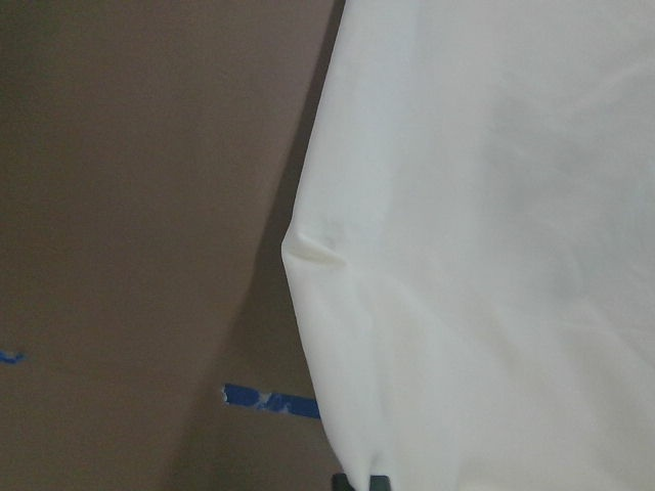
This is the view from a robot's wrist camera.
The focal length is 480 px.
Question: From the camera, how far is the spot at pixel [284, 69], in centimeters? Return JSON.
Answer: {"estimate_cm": 24.8}

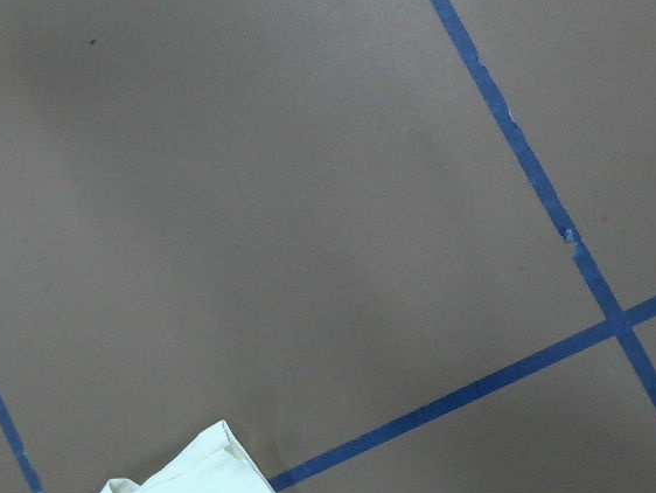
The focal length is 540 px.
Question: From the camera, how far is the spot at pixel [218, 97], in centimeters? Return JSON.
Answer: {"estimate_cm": 35.9}

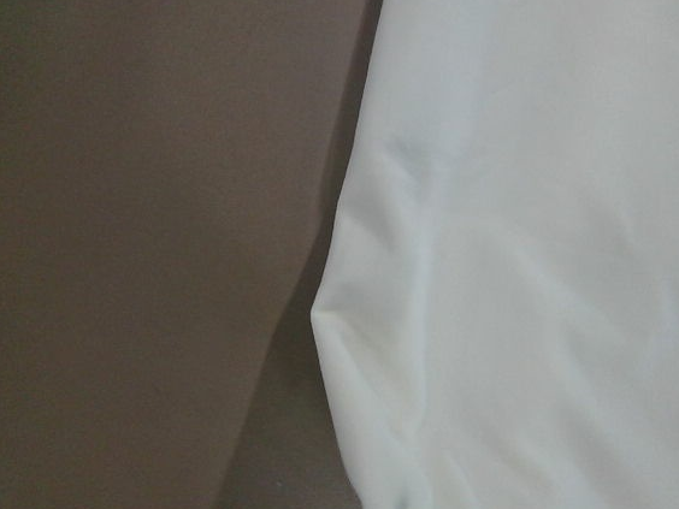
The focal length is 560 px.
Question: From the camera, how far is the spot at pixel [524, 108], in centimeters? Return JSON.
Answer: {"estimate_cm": 21.3}

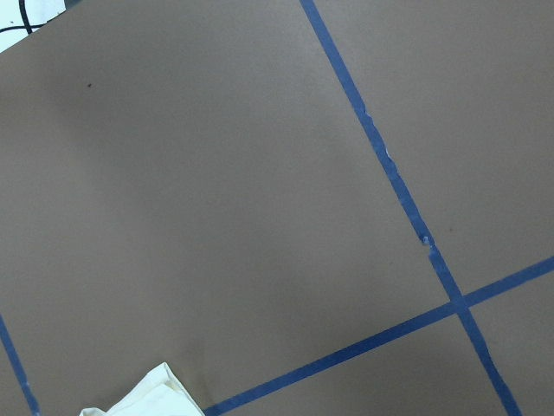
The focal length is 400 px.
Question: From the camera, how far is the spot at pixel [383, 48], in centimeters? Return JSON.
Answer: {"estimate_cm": 34.2}

